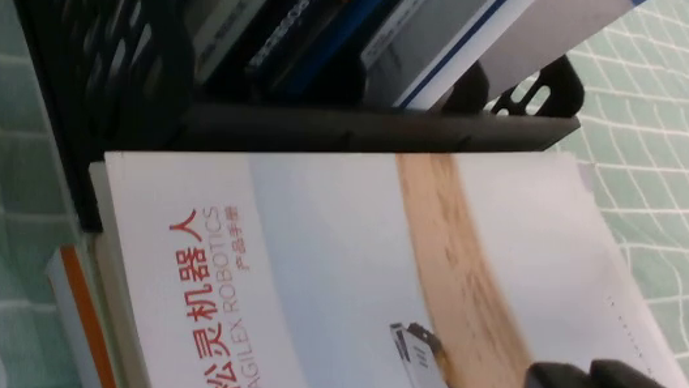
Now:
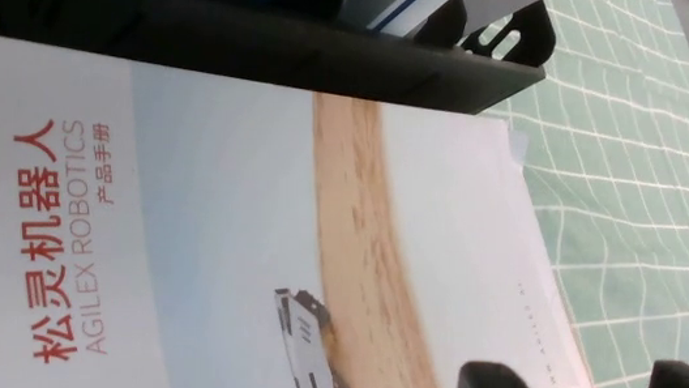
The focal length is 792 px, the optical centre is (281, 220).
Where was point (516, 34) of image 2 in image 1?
[545, 89]
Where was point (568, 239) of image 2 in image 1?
[637, 275]
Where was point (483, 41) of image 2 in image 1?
[515, 99]
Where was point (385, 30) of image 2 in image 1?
[410, 106]
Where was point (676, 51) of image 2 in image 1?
out of view
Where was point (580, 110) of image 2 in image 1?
[636, 147]
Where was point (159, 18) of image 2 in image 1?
[199, 127]
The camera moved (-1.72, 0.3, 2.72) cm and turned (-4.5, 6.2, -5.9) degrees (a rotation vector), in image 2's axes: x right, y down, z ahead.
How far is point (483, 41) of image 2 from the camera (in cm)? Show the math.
Same point in image 1: (515, 99)
Lens distortion: small
Corrected for the turn = (515, 99) rotated by (4.5, -6.2, 5.9) degrees = (441, 59)
Parallax in x = 441 - 483 = -42 px
Pixels from centre = 441 - 281 = 160 px
Depth = (focal length × move right - pixels from centre × move ahead) / parallax = (792 × (-1.72) - 160 × 2.72) / (-42) = (-1362.24 - 435.2) / (-42) = -1797.44 / (-42) = 42.8 cm
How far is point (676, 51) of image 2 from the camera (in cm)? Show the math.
Same point in image 1: out of view, so can't triangulate
Estimated depth ≈ 87.6 cm
